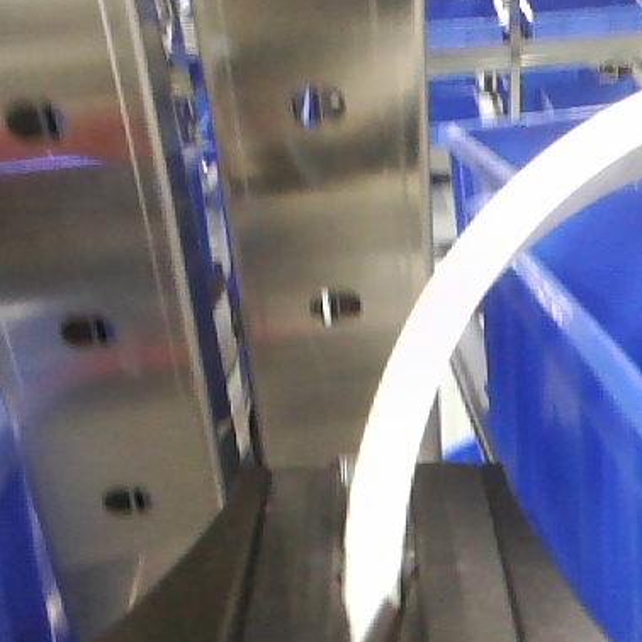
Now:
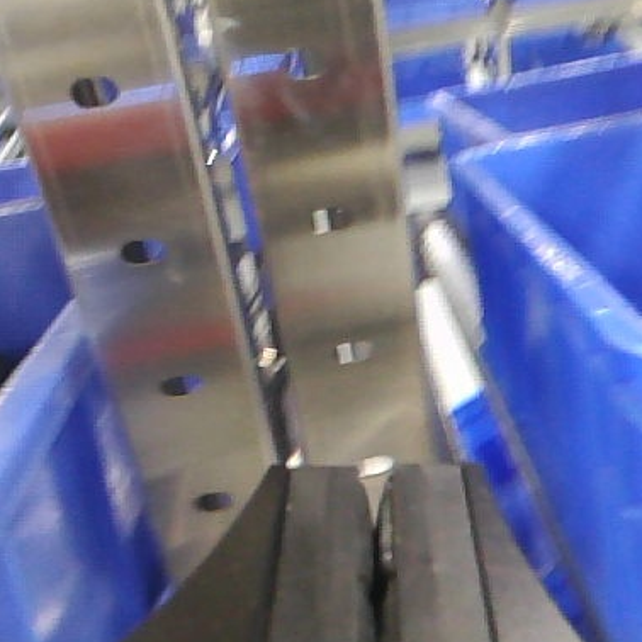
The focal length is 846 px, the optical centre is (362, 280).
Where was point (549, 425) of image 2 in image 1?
[565, 531]
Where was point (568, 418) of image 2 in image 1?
[593, 535]
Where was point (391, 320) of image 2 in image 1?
hidden
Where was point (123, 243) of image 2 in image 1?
[61, 315]
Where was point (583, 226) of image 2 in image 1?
[606, 289]
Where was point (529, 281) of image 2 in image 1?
[551, 358]
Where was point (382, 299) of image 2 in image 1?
hidden
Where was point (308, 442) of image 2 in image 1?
hidden
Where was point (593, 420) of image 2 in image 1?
[632, 553]
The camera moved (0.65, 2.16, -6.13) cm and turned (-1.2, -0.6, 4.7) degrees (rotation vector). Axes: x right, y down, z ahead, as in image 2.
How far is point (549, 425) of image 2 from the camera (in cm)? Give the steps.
Same point in image 1: (565, 531)
Lens distortion: small
Without the rotation = (565, 531) rotated by (1.2, 0.6, -4.7) degrees = (592, 495)
Disparity in y = 495 - 425 = 70 px
Pixels from centre = 495 - 280 = 215 px
Depth = (focal length * move down - pixels from centre * move ahead) / disparity = (846 * 2.16 - 215 * (-6.13)) / 70 = (1827.36 - (-1317.95)) / 70 = 3145.31 / 70 = 44.9 cm
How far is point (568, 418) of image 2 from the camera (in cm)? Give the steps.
Same point in image 1: (593, 535)
Lens distortion: small
Without the rotation = (593, 535) rotated by (1.2, 0.6, -4.7) degrees = (621, 497)
Disparity in y = 497 - 418 = 79 px
Pixels from centre = 497 - 280 = 217 px
Depth = (focal length * move down - pixels from centre * move ahead) / disparity = (846 * 2.16 - 217 * (-6.13)) / 79 = (1827.36 - (-1330.21)) / 79 = 3157.57 / 79 = 40.0 cm
